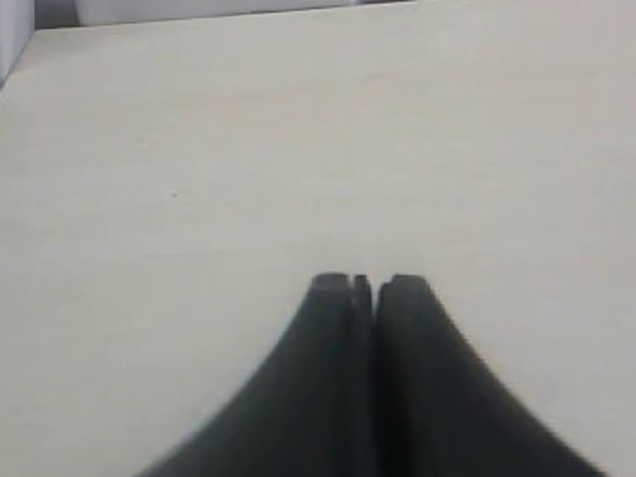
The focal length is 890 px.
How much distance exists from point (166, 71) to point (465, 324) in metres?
0.332

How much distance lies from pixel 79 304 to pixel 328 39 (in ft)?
0.971

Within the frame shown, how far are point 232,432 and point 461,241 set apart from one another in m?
0.379

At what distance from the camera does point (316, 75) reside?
1.994 feet

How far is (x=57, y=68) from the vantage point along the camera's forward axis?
66.4 centimetres

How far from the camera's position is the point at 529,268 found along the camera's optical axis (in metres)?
0.427

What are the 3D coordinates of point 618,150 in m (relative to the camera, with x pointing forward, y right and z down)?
(0.496, 0.170, -0.049)

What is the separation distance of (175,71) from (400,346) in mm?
566

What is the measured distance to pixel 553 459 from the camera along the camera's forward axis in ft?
0.247

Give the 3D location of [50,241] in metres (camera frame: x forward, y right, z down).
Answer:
(0.494, -0.142, 0.000)

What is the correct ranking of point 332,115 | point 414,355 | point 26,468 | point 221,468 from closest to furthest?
point 221,468 → point 414,355 → point 26,468 → point 332,115

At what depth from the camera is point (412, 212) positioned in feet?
1.553

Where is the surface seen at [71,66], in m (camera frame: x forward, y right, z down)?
(0.664, -0.180, -0.127)

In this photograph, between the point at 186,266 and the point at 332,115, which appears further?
the point at 332,115

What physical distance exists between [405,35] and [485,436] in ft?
1.938

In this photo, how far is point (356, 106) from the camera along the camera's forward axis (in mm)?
568

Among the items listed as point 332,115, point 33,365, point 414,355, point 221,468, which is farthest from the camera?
point 332,115

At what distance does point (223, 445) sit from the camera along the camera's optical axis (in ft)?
0.253

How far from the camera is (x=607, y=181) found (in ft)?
1.556

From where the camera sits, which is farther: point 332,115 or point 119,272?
point 332,115

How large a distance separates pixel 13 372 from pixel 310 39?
0.338 m

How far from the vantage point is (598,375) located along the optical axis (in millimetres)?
371

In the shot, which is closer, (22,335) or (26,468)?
(26,468)
